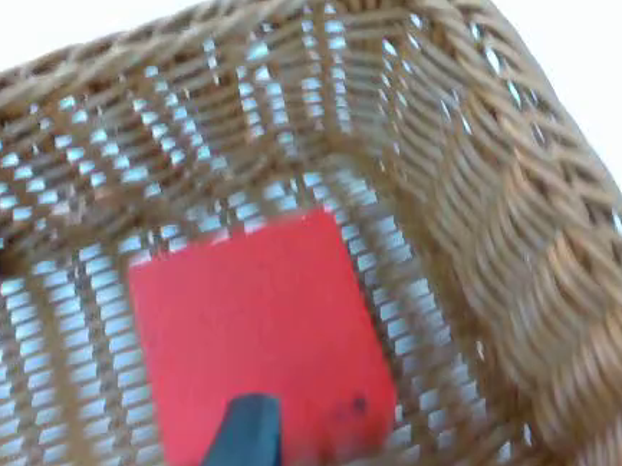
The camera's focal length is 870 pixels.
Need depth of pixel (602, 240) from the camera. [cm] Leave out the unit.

18.5

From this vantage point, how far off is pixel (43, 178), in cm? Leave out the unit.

23.8

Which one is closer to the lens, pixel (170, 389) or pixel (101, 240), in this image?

pixel (170, 389)

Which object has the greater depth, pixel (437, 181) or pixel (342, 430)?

pixel (437, 181)

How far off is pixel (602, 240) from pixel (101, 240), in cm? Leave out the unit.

14.6

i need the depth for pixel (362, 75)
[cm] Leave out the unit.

24.8

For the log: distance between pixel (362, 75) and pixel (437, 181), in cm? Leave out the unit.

3.7

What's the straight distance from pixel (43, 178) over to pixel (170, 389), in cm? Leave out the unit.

8.3

